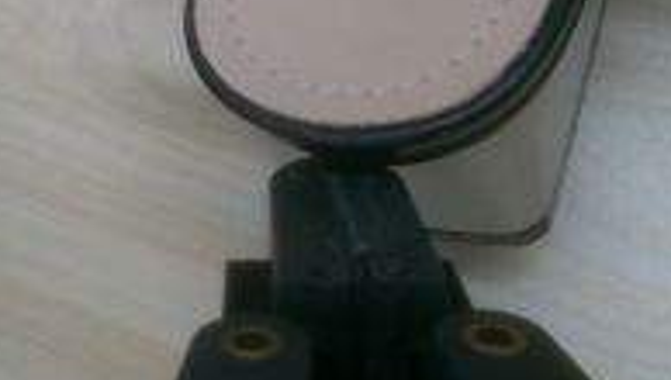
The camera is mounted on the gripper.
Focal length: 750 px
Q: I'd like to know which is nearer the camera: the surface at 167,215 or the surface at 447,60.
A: the surface at 447,60
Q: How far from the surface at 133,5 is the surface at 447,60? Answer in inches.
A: 4.5 inches
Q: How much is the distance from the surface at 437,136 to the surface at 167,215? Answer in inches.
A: 3.7 inches
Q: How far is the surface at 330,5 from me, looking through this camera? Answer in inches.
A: 3.8 inches
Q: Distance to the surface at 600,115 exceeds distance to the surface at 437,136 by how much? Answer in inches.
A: 2.6 inches
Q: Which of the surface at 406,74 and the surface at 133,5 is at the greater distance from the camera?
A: the surface at 133,5
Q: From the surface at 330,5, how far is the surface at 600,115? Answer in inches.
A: 3.0 inches
